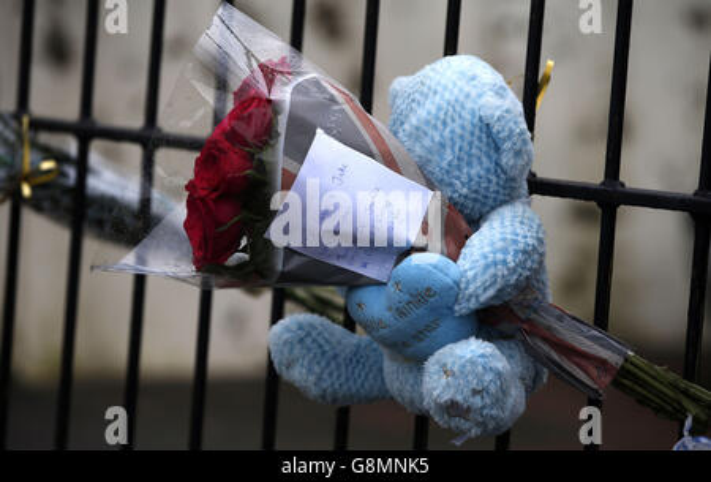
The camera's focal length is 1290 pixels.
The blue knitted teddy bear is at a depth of 38 inches.
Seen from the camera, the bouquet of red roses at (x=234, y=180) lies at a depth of 38 inches.
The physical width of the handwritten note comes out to 4 inches.
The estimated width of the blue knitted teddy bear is 8 inches.
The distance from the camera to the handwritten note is 39 inches.
